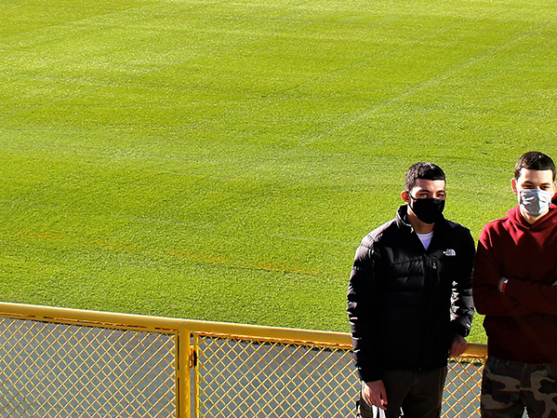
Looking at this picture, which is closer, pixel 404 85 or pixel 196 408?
pixel 196 408

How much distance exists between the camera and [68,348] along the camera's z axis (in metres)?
7.92

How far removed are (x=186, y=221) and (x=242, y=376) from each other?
13.5 feet

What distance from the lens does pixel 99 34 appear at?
19708mm

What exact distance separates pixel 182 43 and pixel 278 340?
43.8 ft

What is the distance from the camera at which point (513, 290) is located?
564 centimetres

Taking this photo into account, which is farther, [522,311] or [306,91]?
[306,91]

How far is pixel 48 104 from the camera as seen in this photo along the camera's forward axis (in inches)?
615

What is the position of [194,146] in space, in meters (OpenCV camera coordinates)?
(-0.85, -0.64, 13.75)

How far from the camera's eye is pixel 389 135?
45.8ft

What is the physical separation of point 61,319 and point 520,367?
2.13 metres

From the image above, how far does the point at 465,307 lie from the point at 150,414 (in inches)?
81.4

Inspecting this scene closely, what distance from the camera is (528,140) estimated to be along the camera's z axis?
45.1 feet

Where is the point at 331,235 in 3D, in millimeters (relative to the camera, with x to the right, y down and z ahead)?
(434, 215, 11036)

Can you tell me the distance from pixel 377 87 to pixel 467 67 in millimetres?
1617

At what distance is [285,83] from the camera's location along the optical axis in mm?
16531

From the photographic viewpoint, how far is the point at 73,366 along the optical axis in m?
7.57

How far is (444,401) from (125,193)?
5.36 m

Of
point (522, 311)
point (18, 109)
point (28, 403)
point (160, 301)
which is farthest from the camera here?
point (18, 109)

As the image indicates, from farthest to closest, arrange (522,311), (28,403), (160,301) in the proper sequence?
(160,301)
(28,403)
(522,311)

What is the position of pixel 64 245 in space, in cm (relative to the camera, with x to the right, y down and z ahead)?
(-169, 28, 1084)

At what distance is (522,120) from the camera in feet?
47.7

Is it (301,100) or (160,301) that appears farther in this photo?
(301,100)
